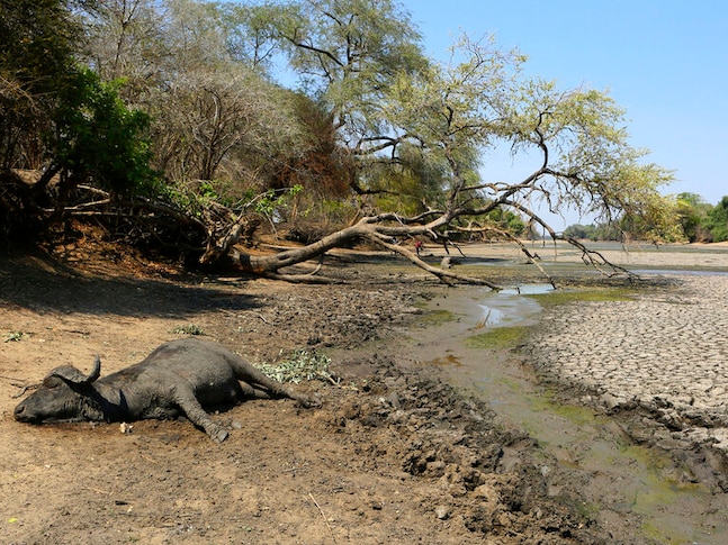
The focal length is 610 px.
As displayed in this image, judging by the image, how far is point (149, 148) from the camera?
45.1 feet

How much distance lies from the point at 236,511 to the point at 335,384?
338 centimetres

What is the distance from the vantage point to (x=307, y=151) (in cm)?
2676

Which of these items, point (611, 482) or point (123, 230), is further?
point (123, 230)

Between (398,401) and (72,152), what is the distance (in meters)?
8.19

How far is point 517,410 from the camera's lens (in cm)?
684

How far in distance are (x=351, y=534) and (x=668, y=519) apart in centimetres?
236

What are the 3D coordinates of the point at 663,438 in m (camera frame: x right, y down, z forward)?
(2.88, 1.60, 5.74)

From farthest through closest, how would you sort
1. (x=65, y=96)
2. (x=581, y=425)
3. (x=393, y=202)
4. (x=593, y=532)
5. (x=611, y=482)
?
1. (x=393, y=202)
2. (x=65, y=96)
3. (x=581, y=425)
4. (x=611, y=482)
5. (x=593, y=532)

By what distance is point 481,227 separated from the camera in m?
20.9

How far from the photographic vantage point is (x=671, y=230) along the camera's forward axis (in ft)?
67.6

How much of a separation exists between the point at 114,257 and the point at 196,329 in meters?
6.40

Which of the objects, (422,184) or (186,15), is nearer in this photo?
(186,15)

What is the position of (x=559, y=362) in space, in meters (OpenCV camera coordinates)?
(2.84, 1.31, 8.75)

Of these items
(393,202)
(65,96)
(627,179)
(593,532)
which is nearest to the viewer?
(593,532)

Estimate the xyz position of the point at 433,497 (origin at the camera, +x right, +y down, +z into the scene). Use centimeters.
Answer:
(51, 165, 448)

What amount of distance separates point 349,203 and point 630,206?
13819mm

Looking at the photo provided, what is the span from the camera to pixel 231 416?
5940mm

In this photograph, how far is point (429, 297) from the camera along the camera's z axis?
16.8 meters

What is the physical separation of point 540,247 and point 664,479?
59353mm

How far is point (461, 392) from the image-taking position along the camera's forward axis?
24.6 feet

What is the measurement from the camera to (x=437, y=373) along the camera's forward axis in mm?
8452

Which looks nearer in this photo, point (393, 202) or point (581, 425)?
point (581, 425)
